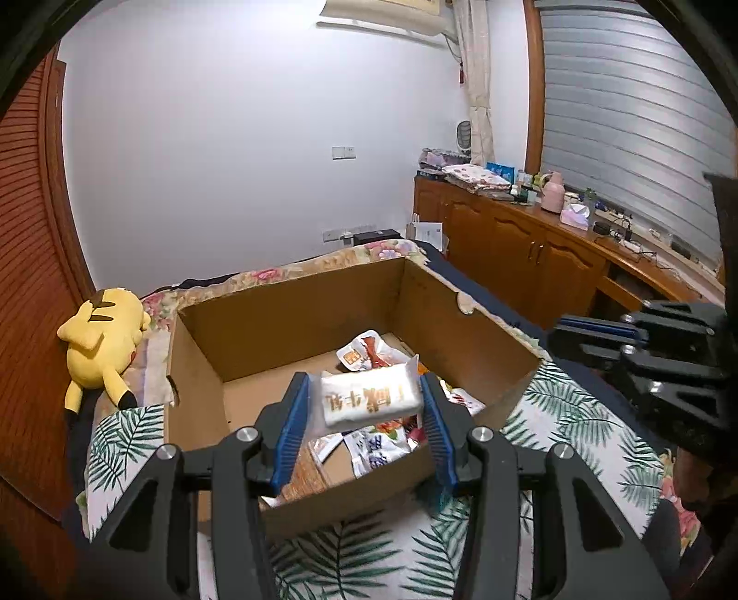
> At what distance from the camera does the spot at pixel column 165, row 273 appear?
about 1.6 m
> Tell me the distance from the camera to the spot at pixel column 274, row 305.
about 0.3 m
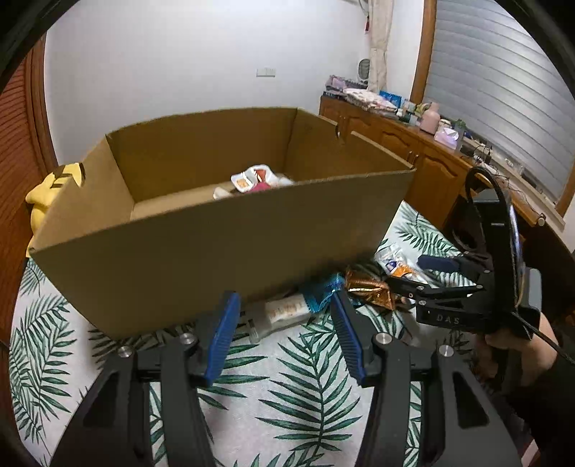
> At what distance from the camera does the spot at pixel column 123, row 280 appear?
about 0.1 m
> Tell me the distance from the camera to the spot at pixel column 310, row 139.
about 0.3 m
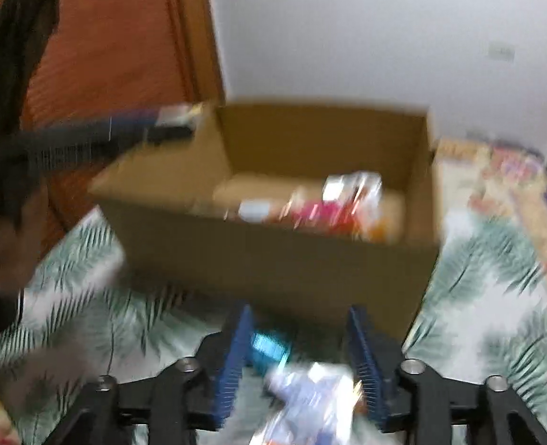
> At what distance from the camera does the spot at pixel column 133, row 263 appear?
about 0.3 m
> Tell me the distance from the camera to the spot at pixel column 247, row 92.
about 2.1 m
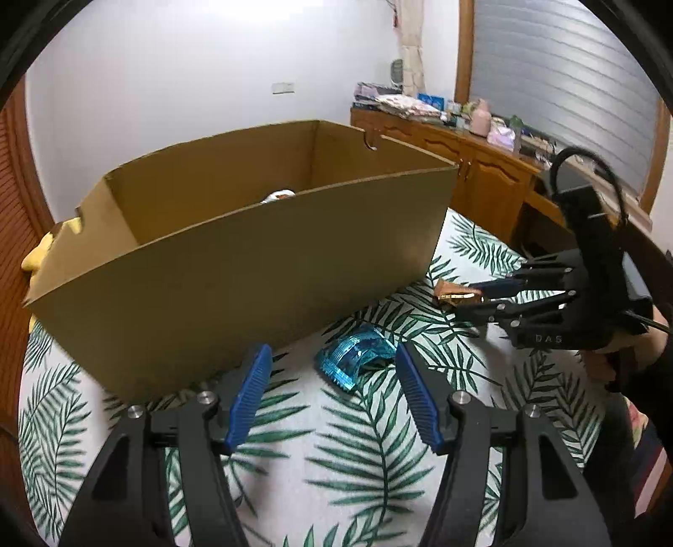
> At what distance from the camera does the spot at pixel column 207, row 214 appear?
about 0.3 m
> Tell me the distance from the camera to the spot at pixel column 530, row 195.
about 0.9 m
